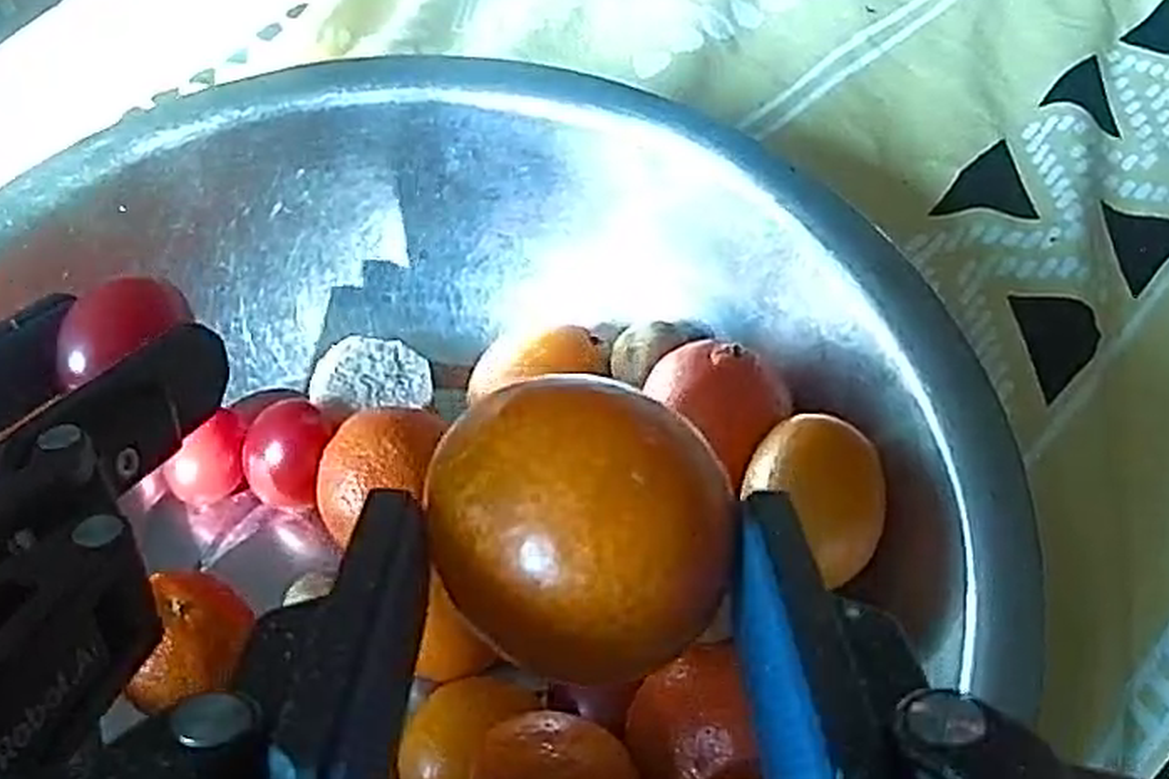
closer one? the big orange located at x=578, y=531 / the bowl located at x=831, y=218 It's the big orange.
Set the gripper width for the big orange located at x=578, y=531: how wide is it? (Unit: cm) Something like 3.4 cm.
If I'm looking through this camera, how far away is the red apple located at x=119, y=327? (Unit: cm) I'd estimate 17.9 cm.
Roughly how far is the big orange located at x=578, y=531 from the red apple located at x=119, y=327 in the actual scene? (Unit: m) 0.112 m or so.
